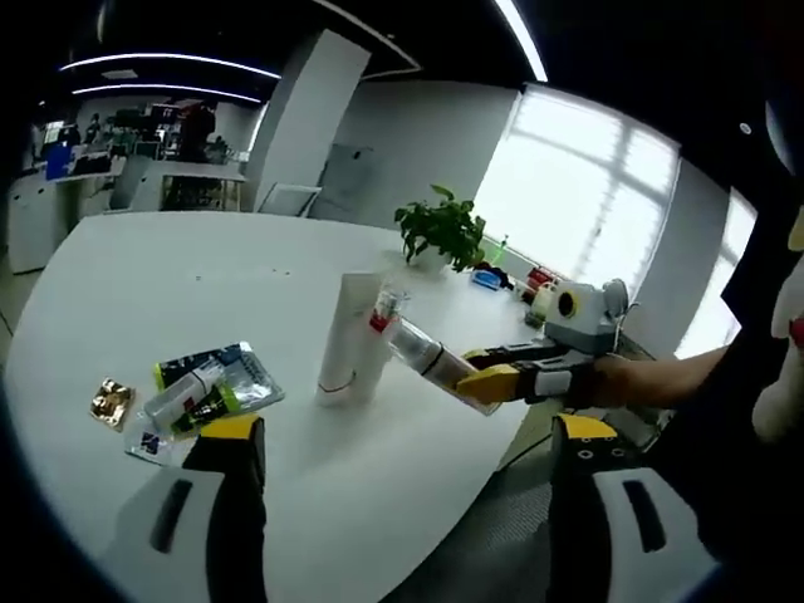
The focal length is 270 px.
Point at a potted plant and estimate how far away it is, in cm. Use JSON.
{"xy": [442, 235], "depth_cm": 94.9}
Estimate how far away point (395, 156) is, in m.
2.855
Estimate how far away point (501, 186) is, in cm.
229.0
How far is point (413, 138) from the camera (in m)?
2.691
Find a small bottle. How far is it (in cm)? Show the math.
Location: (425, 354)
Edge pixels: (432, 382), (453, 353)
Size in the image = √((453 − 432)² + (382 − 353)²) = 36 px
Real size ≈ 2.9 cm
Depth = focal length × real size ÷ size in the image = 270 × 2.9 ÷ 36 = 21.8 cm
